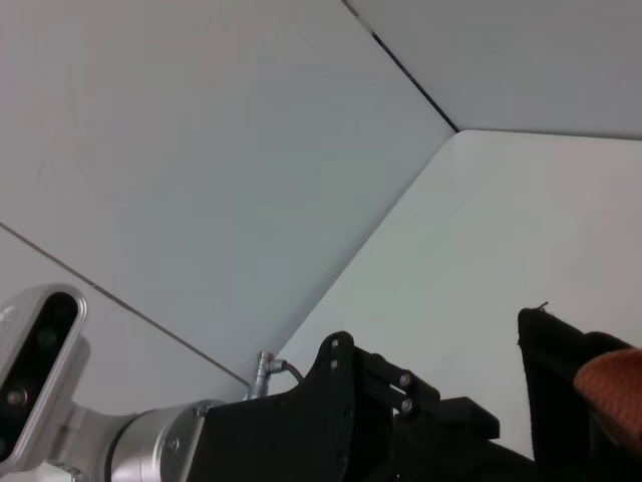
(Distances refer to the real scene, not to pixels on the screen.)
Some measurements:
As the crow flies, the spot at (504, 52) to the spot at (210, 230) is 35cm.
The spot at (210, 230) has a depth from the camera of 68cm.
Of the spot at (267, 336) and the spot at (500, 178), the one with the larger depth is the spot at (267, 336).
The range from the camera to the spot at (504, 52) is 55cm.
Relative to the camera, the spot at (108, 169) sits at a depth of 62cm.
